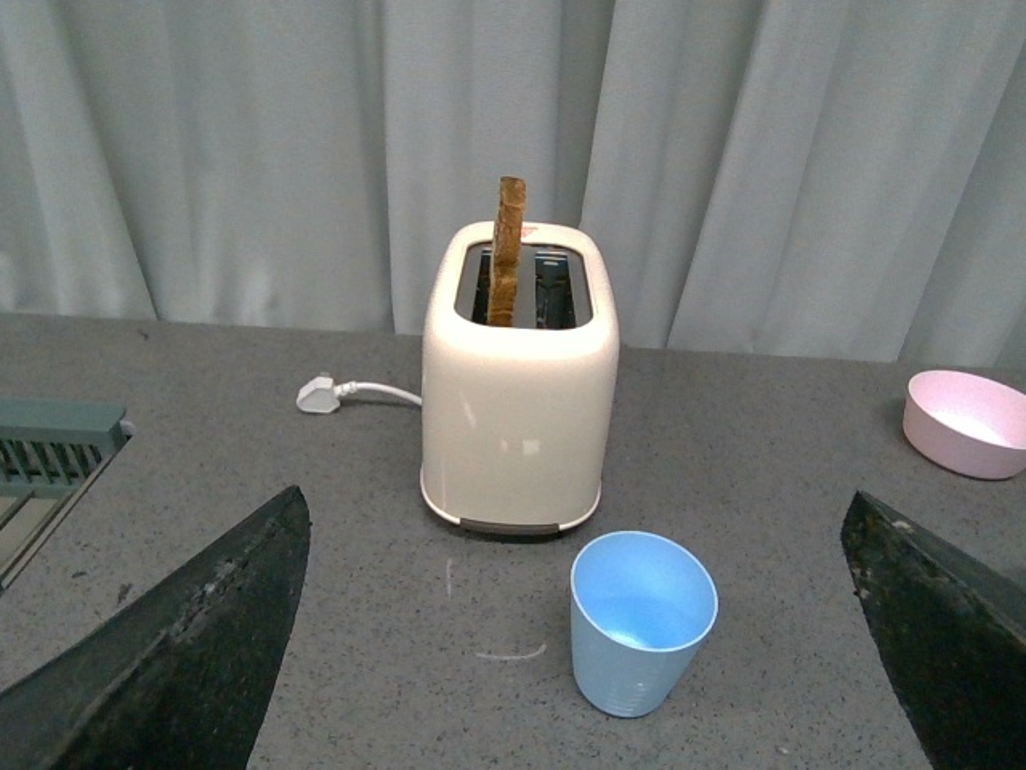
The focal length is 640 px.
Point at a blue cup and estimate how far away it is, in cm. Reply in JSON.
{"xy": [643, 594], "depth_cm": 39.1}
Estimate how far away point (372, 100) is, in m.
0.603
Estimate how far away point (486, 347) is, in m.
0.392
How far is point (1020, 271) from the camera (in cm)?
66.1
